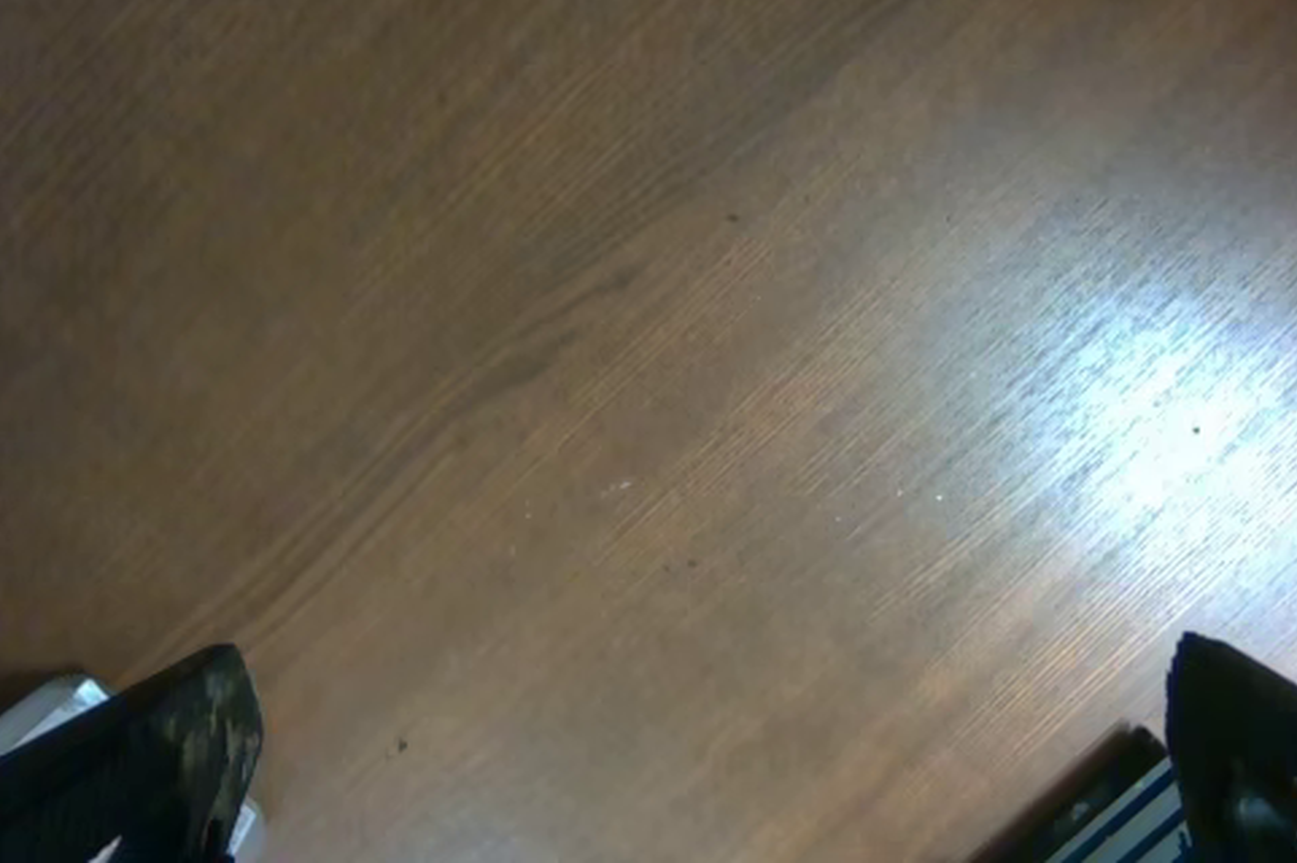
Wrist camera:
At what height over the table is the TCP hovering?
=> around 26.7 cm
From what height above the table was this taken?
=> around 35.3 cm
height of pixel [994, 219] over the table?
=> around 0.0 cm
